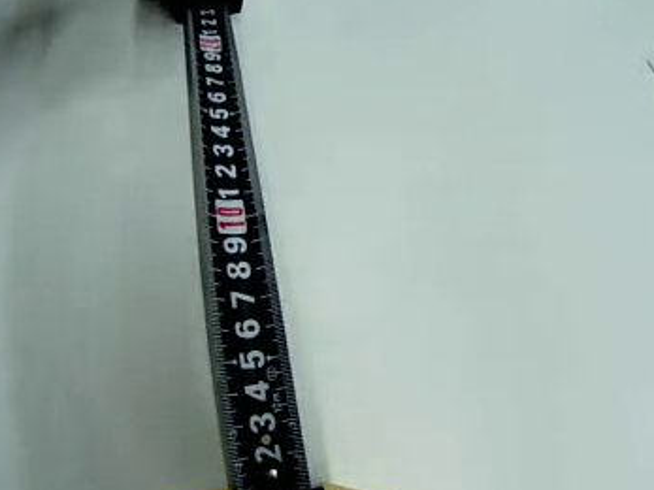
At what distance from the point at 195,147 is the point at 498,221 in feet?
0.416

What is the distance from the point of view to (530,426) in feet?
0.431

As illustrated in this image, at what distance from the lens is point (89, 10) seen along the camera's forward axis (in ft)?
0.651

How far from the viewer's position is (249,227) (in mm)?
133

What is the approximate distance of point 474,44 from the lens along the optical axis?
0.205 metres

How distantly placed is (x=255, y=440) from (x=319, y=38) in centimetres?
18.8

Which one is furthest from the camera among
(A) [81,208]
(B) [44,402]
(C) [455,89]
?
(C) [455,89]

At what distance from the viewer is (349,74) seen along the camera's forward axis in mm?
183

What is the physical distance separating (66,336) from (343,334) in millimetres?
105

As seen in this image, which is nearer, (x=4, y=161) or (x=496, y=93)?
(x=4, y=161)

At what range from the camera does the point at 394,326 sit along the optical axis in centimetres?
14.0

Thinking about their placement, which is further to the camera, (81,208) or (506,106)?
(506,106)

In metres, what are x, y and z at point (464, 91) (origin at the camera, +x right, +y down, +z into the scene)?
(0.072, -0.080, 0.187)

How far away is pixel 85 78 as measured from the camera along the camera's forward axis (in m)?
0.173

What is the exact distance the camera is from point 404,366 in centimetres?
13.5

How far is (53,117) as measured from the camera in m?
0.163

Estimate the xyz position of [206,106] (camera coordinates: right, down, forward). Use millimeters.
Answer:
(-46, -57, 149)

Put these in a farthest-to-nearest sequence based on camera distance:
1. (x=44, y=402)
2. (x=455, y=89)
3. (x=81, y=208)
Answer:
(x=455, y=89)
(x=81, y=208)
(x=44, y=402)

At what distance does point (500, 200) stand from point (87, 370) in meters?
0.182

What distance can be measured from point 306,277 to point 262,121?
0.239ft

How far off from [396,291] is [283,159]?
2.71 inches

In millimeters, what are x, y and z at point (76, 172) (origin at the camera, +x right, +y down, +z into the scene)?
(-109, -36, 152)

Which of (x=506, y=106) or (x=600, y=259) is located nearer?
(x=600, y=259)
